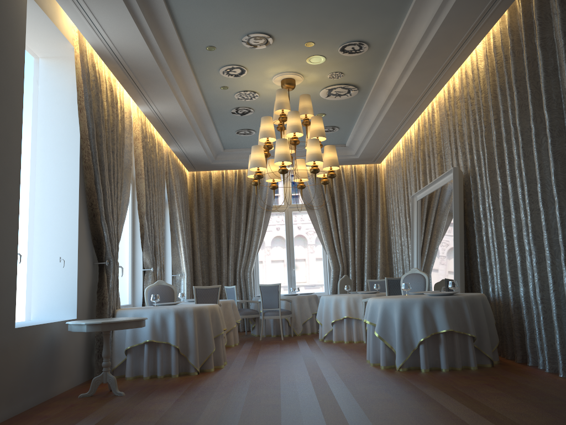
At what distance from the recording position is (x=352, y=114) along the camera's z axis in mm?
9667

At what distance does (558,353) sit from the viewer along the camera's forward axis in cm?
495

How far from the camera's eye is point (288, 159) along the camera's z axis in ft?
22.8

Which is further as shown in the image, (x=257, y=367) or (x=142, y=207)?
(x=142, y=207)

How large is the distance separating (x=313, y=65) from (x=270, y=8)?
1.71 metres

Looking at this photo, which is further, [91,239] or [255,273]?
[255,273]

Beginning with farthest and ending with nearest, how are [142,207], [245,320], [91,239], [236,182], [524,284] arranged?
[236,182], [245,320], [142,207], [91,239], [524,284]

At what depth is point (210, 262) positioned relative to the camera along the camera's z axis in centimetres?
1215

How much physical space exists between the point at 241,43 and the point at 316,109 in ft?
9.49

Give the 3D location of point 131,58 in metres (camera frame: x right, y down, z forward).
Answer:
(-1.97, -2.01, 6.40)

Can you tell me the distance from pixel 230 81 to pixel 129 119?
175 centimetres

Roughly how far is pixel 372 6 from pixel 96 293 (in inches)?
198

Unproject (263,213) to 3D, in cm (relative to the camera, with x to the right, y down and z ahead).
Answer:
(-48, 3, 1237)

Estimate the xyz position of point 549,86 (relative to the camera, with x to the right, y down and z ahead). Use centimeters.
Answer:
(273, -129, 502)

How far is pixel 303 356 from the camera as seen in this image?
728 cm

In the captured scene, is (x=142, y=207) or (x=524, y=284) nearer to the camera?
(x=524, y=284)

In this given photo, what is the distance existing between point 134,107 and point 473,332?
633 cm

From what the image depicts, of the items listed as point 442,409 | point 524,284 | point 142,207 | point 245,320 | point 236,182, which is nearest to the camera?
point 442,409

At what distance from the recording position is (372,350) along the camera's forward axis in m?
6.19

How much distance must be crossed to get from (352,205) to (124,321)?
8517 mm

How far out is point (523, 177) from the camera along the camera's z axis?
556 cm

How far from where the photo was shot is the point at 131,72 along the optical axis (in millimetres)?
6787

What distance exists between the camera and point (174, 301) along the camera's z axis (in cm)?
793
